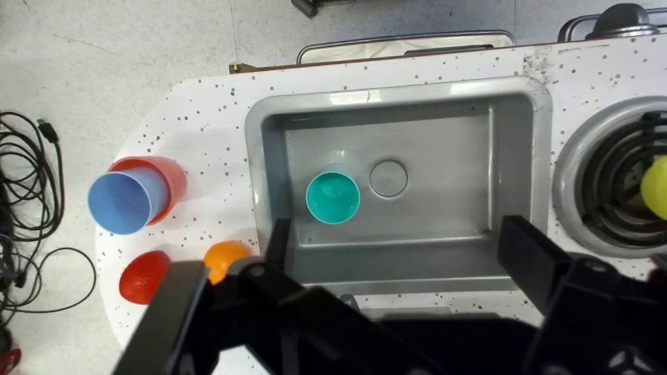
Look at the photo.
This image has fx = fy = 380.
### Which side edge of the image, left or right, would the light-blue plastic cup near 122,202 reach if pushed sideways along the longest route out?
right

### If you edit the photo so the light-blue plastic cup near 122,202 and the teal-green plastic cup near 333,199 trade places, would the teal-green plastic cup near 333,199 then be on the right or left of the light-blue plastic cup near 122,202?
left

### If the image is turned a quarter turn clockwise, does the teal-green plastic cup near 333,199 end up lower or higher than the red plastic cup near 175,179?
lower

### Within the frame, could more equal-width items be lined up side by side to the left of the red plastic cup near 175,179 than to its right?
no

